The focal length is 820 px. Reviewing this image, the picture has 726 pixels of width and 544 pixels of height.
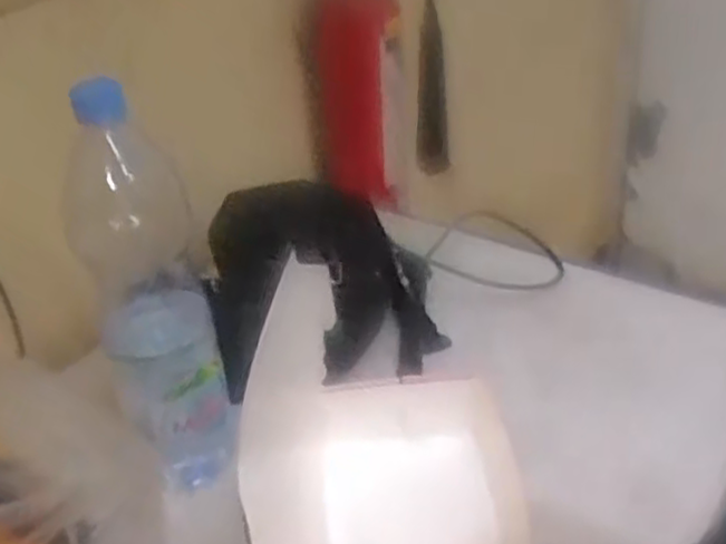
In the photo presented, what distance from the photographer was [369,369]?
0.79 metres

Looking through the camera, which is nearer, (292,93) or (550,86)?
(550,86)

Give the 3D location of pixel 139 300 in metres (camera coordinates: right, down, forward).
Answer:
(-0.167, 0.021, 0.627)

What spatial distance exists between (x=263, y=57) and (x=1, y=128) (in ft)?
1.15

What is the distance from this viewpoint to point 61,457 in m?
0.57

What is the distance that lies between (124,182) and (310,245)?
0.24m

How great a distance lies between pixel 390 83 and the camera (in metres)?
0.97

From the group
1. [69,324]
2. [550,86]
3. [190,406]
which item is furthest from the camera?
[550,86]

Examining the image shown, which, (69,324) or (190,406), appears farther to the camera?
(69,324)

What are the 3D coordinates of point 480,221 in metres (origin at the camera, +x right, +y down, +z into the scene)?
(0.130, -0.056, 0.914)

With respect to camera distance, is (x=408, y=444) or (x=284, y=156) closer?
(x=408, y=444)

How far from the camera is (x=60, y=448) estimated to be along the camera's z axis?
57.4cm

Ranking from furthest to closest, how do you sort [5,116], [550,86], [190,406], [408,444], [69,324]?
[550,86] > [69,324] > [5,116] > [190,406] > [408,444]

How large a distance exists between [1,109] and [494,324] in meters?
0.49

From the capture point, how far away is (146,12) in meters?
0.94

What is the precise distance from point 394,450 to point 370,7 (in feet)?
1.69

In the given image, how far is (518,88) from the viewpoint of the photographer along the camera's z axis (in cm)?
88.9

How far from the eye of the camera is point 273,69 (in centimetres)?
99.2

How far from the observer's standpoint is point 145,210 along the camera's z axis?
1.897ft

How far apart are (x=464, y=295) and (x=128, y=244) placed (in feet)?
1.11

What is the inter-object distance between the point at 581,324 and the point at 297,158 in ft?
1.47

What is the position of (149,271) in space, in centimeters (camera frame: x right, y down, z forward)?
(-15.5, 0.0, 60.9)

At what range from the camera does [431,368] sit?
2.605ft
